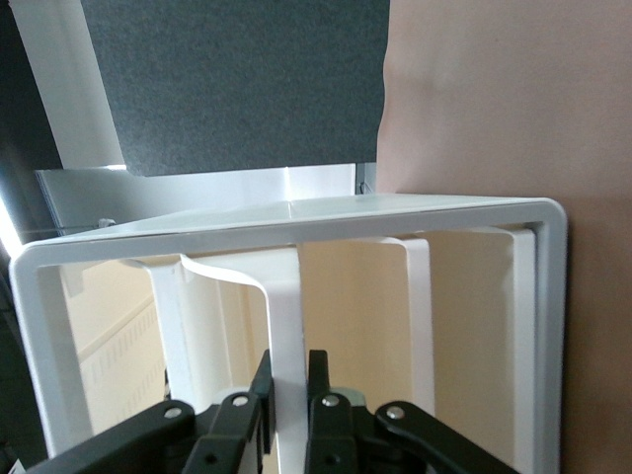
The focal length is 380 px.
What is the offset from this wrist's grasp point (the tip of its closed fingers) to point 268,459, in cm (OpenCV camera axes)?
(-1.1, 2.9, -0.6)

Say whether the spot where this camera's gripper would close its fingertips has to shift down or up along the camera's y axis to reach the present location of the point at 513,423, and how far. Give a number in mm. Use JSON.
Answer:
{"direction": "down", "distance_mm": 53}

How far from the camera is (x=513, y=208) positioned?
20.5 centimetres

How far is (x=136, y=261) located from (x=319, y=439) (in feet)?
0.49

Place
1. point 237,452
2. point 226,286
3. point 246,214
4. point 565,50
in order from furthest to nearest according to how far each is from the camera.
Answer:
1. point 246,214
2. point 226,286
3. point 565,50
4. point 237,452

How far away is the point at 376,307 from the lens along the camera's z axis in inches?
10.96

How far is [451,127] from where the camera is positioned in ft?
1.17

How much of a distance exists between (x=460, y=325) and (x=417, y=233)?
123 millimetres

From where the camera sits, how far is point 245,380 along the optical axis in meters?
0.28

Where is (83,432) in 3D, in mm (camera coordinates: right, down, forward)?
(-132, 107, 213)

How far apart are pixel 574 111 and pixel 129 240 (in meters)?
0.24

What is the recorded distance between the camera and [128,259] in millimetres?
196

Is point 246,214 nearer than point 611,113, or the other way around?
point 611,113

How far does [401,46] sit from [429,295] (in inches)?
15.40

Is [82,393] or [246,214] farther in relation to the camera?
[246,214]

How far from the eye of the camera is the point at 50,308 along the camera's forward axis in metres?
0.20

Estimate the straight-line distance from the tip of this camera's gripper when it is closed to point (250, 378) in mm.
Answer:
137

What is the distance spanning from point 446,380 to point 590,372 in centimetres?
13.0

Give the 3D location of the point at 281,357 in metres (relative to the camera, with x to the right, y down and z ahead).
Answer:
(-0.013, 0.041, 0.135)

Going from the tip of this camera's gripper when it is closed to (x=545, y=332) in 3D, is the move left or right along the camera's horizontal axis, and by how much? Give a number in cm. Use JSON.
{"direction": "right", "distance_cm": 14.2}

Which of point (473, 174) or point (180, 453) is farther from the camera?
point (473, 174)

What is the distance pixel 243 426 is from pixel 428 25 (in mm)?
421

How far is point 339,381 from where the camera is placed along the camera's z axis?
1.063 ft

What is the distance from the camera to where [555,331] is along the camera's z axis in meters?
0.22

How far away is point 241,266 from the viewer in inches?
6.48

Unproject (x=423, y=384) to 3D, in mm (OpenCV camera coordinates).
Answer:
(57, 78, 208)

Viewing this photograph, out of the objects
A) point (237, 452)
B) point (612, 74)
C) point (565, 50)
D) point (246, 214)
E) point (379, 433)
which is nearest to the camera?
point (237, 452)
